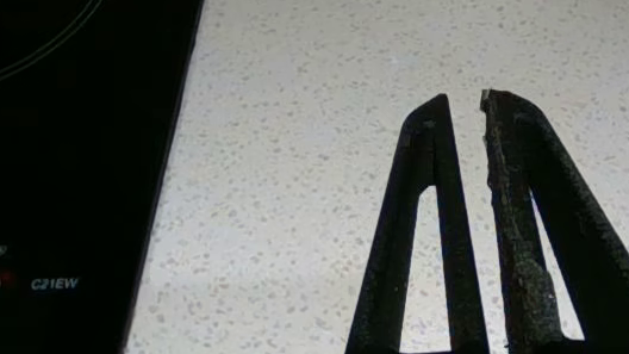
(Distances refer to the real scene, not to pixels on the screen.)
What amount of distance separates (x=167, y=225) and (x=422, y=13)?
0.605 ft

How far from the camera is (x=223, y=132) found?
40.1cm

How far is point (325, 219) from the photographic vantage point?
1.188 feet

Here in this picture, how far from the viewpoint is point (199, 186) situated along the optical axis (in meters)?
0.38

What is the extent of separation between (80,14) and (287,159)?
168 mm

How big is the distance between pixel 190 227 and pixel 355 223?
7.7cm

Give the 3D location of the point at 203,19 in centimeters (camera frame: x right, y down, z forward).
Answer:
(-6.3, -9.2, 45.4)

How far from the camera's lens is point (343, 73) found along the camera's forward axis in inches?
16.33

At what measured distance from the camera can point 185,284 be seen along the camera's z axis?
0.35 meters

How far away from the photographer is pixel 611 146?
0.36 metres

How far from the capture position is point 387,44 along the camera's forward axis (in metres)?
0.42

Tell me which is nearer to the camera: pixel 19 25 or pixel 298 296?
pixel 298 296

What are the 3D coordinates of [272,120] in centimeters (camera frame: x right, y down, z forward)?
(-2.0, -2.9, 40.1)

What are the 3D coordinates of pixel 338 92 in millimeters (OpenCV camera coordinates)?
(14, -45, 407)

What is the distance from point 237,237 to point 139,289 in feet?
0.15

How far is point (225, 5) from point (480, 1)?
0.15 meters

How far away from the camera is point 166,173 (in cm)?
39.1

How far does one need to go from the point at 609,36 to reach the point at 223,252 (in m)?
0.24

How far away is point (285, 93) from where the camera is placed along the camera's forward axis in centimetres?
41.1
